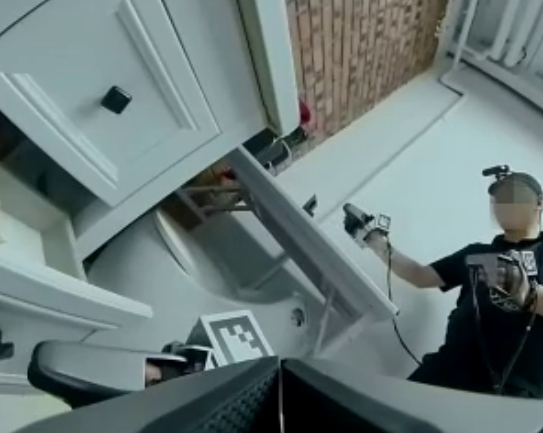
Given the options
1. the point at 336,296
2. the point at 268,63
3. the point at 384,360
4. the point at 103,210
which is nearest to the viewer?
the point at 268,63

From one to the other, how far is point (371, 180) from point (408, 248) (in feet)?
1.344

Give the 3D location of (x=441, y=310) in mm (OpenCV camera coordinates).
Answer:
(733, 414, 1047)

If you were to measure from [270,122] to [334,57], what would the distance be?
0.924 m

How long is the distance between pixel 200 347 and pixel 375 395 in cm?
17.4

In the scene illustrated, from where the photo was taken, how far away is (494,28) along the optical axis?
148.4 cm

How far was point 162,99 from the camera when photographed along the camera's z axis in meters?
0.361

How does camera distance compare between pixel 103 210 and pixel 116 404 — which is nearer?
pixel 116 404

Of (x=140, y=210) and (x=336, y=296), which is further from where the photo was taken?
(x=336, y=296)

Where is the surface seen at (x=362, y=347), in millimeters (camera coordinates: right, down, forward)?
(371, 546, 1047)

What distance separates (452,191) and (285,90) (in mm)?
1263

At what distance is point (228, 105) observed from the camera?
43.6cm

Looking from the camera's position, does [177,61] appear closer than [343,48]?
Yes

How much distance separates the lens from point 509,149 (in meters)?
1.339

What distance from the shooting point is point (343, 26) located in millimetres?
1065

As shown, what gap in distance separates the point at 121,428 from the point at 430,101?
205.0 centimetres

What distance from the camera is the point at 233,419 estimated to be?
7.2cm

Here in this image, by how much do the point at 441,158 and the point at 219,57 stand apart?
57.40 inches

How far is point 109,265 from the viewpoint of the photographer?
71.2 centimetres

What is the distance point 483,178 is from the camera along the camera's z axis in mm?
1289

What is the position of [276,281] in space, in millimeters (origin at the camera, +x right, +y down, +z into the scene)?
(19, 292, 1220)

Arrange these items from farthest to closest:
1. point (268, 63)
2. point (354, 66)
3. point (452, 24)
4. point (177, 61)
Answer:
point (452, 24), point (354, 66), point (268, 63), point (177, 61)

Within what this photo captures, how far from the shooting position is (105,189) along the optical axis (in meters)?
0.394
